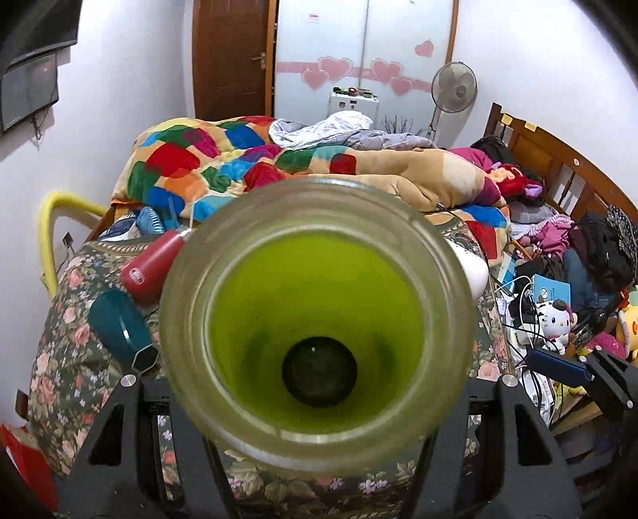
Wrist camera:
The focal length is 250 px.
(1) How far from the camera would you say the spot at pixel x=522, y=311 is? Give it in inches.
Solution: about 17.7 inches
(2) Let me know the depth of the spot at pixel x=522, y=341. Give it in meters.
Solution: about 0.412 meters
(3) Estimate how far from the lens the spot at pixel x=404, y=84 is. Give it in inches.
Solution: about 62.6 inches
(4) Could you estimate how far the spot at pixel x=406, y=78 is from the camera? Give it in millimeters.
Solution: about 1548 millimeters
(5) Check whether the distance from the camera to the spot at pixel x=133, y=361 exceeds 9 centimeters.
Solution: yes
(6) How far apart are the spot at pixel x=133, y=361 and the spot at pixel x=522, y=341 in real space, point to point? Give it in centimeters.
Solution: about 72.5 centimeters
